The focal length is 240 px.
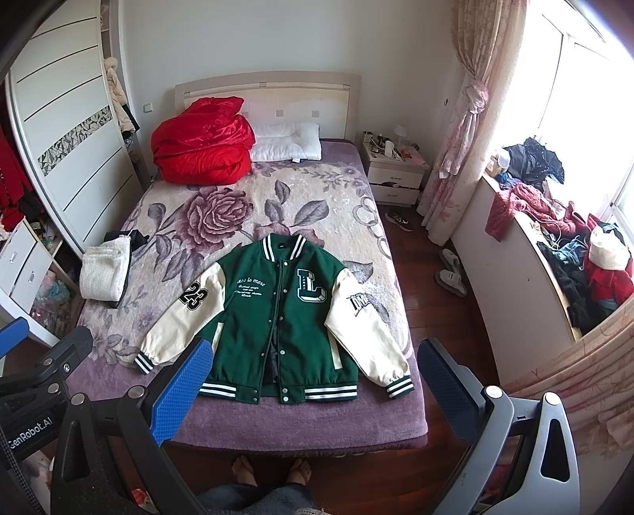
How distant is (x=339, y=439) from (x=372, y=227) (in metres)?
0.930

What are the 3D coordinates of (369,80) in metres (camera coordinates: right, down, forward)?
(0.401, -1.420, 1.407)

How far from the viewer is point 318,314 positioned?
0.836m

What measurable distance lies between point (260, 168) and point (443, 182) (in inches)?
49.72

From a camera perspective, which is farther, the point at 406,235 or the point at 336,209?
the point at 406,235

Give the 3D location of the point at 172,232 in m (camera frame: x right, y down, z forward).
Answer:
(-0.723, -0.182, 1.069)

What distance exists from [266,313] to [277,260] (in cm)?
24.3

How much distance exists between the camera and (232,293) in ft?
2.844

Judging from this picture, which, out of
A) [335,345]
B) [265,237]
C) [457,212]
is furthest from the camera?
[457,212]

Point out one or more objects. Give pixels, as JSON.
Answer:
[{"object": "cluttered window ledge", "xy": [554, 246]}]

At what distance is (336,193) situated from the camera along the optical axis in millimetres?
1307

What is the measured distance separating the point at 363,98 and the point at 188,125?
4.219 ft

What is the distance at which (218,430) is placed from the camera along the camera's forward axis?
582mm

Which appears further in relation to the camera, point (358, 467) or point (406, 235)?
point (406, 235)

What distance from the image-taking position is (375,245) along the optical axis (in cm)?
108.8

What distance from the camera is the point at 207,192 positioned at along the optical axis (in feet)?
4.162

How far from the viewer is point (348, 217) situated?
119.2cm

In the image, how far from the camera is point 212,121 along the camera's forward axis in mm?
1124
